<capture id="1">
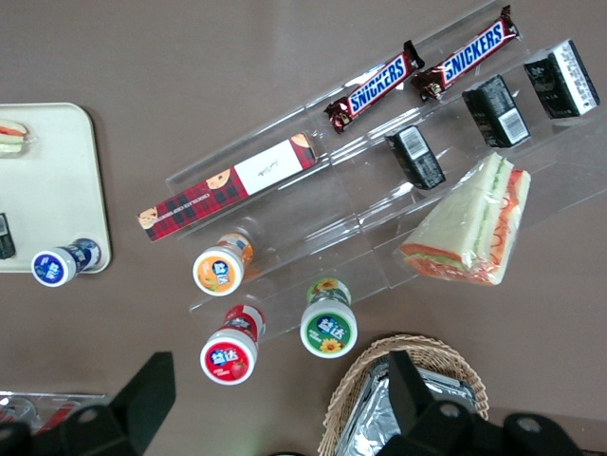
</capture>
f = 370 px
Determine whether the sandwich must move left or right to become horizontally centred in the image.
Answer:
left
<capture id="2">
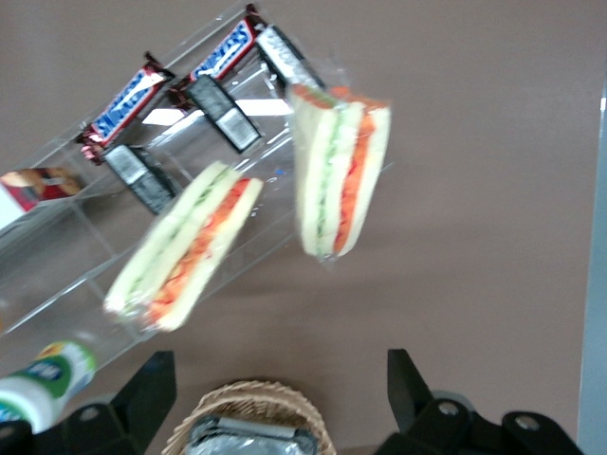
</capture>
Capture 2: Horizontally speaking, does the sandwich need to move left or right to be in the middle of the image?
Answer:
right
